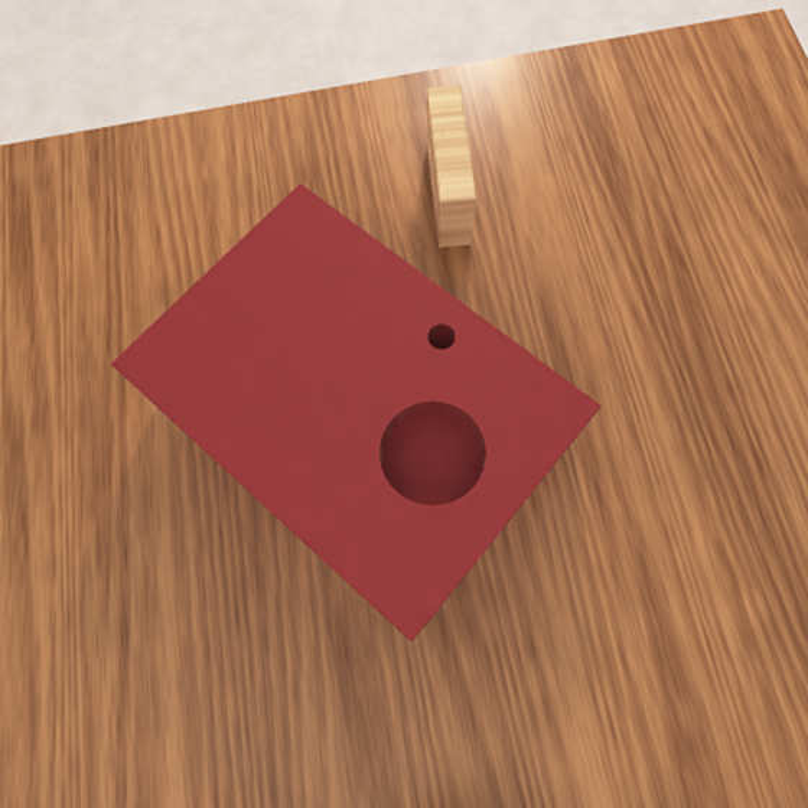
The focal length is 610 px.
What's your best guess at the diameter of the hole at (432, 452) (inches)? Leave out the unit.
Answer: 1.7
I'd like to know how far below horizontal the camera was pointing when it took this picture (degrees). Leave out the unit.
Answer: 72
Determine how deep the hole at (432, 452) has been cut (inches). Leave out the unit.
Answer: 0.6
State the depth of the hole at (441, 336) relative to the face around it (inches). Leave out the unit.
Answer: 0.6
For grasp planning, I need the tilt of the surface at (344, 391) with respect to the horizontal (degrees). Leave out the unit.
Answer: 0
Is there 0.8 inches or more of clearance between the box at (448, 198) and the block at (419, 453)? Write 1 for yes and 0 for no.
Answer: 1
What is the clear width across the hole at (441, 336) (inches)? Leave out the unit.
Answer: 0.5
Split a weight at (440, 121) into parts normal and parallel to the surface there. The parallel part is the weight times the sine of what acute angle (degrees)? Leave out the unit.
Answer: 1
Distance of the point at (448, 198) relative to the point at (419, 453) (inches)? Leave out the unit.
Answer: 4.8
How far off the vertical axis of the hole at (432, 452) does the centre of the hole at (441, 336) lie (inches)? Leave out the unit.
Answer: 2.0
